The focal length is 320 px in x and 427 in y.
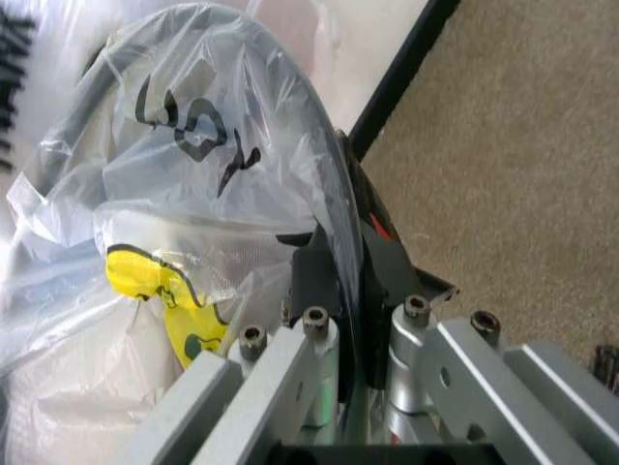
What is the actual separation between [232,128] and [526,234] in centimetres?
36.8

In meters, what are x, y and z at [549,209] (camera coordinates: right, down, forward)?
(0.277, -0.022, 0.353)

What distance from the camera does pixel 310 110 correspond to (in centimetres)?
12.0

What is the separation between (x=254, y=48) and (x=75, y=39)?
0.247 meters

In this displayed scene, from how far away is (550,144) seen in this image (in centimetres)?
36.1

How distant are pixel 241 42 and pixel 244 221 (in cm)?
5.7

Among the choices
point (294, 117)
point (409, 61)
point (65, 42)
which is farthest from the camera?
point (409, 61)

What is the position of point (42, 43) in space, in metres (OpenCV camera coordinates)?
(-0.232, -0.127, 0.273)

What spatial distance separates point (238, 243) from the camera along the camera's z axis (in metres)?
0.140

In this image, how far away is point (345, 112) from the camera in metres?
0.487

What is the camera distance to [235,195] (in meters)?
0.144

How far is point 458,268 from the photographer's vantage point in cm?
40.9

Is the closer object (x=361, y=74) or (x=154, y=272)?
(x=154, y=272)

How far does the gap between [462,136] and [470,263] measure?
13.4 cm

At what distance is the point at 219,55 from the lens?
5.33 inches

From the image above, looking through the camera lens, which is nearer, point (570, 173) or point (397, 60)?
point (570, 173)

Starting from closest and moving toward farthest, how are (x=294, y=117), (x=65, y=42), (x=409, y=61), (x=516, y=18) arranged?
(x=294, y=117), (x=65, y=42), (x=516, y=18), (x=409, y=61)

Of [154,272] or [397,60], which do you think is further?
[397,60]

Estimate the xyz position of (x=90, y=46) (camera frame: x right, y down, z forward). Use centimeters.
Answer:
(-19.6, -12.9, 28.2)

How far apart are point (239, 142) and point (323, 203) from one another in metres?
0.049

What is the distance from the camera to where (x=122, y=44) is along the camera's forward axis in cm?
15.0

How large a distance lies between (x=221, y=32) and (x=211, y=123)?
30 millimetres

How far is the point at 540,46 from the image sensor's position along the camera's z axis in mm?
383
